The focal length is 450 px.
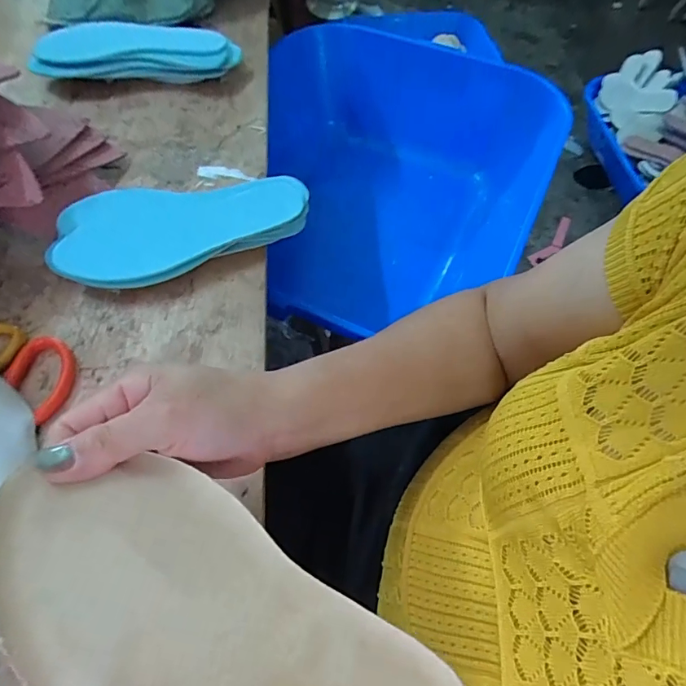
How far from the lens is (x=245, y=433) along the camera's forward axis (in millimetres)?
243

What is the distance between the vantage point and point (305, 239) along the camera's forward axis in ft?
3.885

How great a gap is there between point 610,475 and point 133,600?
0.206 m

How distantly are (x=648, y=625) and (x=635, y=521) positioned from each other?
3.6 centimetres

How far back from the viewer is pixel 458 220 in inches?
45.04

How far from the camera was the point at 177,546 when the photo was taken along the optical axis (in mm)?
210

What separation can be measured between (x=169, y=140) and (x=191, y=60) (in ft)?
0.384

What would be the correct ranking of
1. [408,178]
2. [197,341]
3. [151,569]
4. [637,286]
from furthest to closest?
[408,178] > [197,341] > [637,286] > [151,569]

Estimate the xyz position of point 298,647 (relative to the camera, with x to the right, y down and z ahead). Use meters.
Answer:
(-0.020, 0.137, 0.205)

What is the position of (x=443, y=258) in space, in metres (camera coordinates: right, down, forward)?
(0.280, -0.234, 1.261)

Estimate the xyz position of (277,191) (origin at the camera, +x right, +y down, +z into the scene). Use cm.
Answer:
(-6.2, -14.4, 43.1)

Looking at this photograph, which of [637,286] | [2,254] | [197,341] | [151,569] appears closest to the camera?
[151,569]

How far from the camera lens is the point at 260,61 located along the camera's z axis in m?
0.596

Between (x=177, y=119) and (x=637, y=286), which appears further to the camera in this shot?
(x=177, y=119)

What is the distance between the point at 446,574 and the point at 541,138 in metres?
1.090

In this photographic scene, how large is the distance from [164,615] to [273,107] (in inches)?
41.07

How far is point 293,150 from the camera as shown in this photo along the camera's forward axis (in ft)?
3.327

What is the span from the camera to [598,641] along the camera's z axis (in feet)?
0.580

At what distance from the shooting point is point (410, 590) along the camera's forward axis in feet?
0.973

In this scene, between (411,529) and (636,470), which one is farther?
(411,529)

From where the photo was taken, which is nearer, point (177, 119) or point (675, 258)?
point (675, 258)

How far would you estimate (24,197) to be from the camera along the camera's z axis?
38.9cm

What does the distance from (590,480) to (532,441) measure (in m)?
0.033
